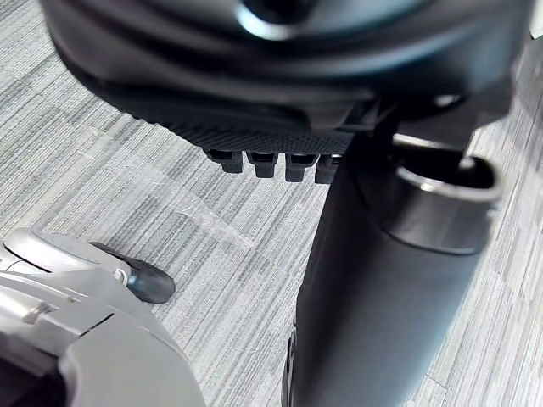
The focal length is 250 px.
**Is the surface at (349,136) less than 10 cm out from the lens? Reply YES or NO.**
YES

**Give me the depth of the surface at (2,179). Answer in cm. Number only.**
43.5

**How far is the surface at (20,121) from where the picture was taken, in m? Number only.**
0.451

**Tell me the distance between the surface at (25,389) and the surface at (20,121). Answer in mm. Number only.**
565

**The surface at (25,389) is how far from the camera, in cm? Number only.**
10.3

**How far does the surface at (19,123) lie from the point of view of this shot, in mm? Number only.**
451

